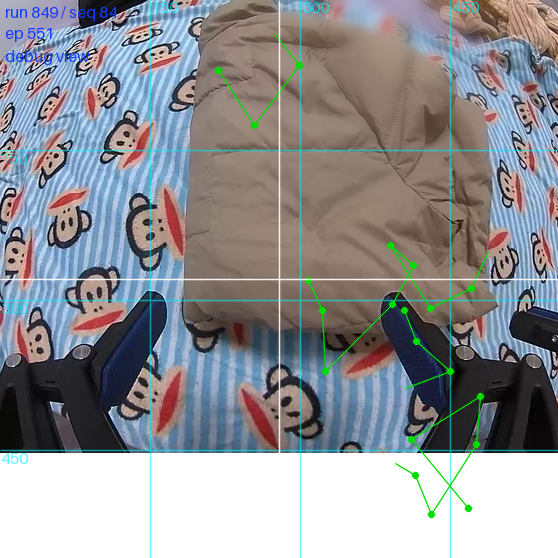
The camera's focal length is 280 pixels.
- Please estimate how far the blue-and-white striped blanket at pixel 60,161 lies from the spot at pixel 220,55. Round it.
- 11 inches
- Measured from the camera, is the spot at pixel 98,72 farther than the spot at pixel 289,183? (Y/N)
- Y
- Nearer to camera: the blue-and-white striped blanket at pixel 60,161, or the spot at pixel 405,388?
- the spot at pixel 405,388
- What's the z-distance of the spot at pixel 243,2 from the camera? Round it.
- 9 inches
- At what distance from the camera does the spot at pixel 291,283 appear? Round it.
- 7 inches
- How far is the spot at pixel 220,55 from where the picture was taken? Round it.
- 9 inches
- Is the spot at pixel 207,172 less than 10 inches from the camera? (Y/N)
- Y
